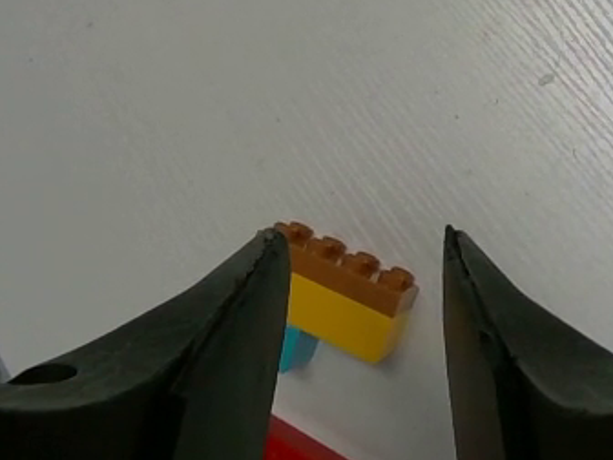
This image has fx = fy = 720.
1. From where this photo was taken, how far away is point (252, 285) in centimeters?
11.5 centimetres
2. What is the true 3D distance from point (227, 451) to point (508, 35) in centimeters?
22.9 centimetres
3. Point (41, 145) or point (488, 108): which one is farther away from the camera?
point (41, 145)
